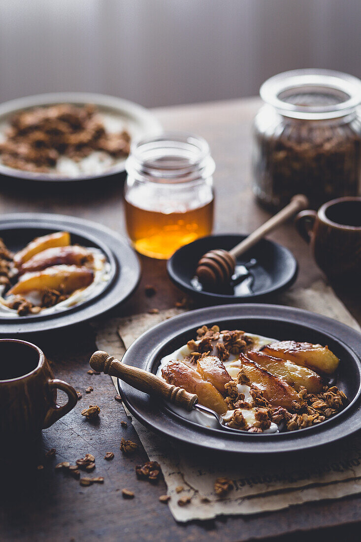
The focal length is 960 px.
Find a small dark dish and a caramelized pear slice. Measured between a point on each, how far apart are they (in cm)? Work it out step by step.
Small dark dish: pixel (262, 272), depth ≈ 83.3 cm
Caramelized pear slice: pixel (54, 280), depth ≈ 77.7 cm
Difference across the image ≈ 17.3 cm
Depth difference = 83.3 − 77.7 = 5.6 cm
Total distance = √(difference across the image² + depth difference²) = √(17.3² + 5.6²) = 18.2 cm
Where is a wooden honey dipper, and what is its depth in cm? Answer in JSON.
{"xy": [226, 260], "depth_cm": 80.5}
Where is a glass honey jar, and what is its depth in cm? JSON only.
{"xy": [168, 193], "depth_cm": 85.7}
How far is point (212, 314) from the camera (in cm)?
73.9
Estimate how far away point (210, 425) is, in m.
0.641
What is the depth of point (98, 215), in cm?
94.7
